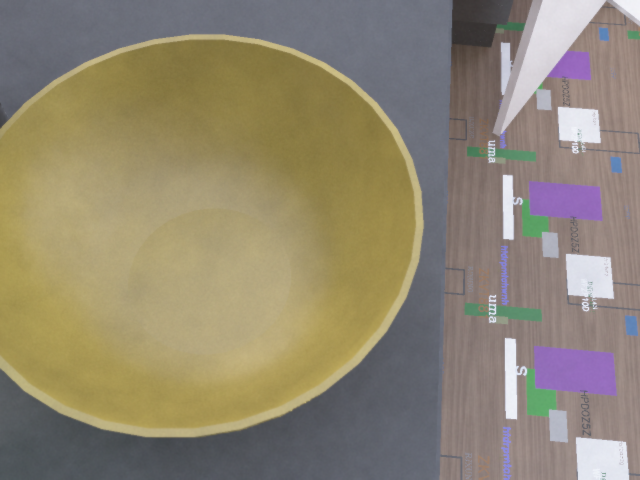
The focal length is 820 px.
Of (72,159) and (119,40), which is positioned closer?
(72,159)

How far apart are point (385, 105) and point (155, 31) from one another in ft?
0.459

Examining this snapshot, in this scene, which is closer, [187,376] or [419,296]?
[187,376]

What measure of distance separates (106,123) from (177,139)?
3.5 cm

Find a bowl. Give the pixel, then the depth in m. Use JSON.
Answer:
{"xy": [199, 235], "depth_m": 0.396}

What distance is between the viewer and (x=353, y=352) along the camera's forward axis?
1.039 ft

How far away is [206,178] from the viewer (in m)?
0.406

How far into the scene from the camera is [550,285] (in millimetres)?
1291

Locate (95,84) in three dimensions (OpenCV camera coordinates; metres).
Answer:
(-0.103, -0.071, 0.373)

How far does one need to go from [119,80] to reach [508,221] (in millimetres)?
1052

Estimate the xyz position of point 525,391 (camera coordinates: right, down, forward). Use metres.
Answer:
(0.304, 0.224, 1.207)

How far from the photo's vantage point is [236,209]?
15.86 inches

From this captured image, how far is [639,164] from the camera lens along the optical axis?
1404 millimetres

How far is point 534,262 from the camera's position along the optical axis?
1311 millimetres

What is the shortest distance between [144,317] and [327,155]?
114mm

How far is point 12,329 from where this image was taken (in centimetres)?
32.6

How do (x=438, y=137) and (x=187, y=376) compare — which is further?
(x=438, y=137)

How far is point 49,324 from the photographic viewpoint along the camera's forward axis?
349mm
